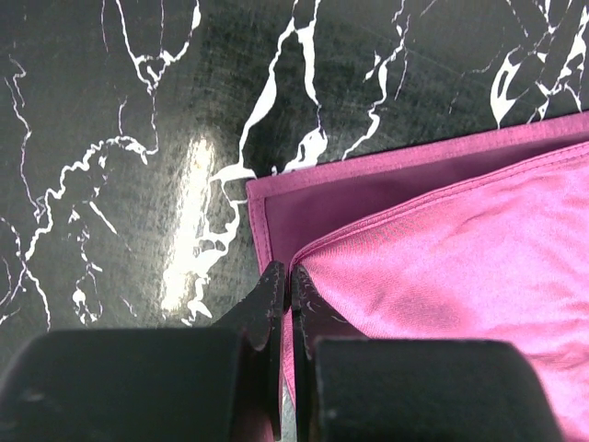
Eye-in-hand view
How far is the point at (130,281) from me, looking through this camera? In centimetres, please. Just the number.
17

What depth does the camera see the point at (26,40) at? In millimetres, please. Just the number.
135

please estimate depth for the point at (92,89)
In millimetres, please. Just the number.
143

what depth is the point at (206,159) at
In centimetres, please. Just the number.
16

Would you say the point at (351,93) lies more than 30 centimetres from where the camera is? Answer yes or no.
no

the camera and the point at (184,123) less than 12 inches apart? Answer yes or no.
yes

